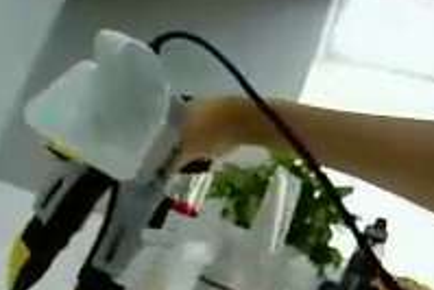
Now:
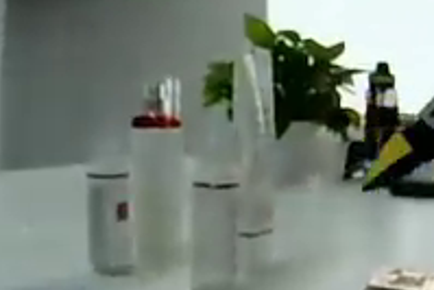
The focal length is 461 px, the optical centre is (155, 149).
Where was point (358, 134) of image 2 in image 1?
[335, 274]
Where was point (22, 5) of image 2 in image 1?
[67, 29]
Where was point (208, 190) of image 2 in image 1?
[206, 285]
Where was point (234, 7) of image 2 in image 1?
hidden
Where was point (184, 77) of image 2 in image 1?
hidden
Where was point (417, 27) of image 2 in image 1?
hidden
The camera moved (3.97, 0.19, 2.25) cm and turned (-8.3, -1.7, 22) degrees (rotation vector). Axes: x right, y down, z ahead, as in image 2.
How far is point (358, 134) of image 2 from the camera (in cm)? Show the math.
Match in image 1: (335, 274)
Lens distortion: too large to triangulate
Depth ≈ 97.7 cm
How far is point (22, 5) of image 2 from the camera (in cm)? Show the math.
Match in image 1: (67, 29)
Lens distortion: too large to triangulate
Depth ≈ 355.4 cm
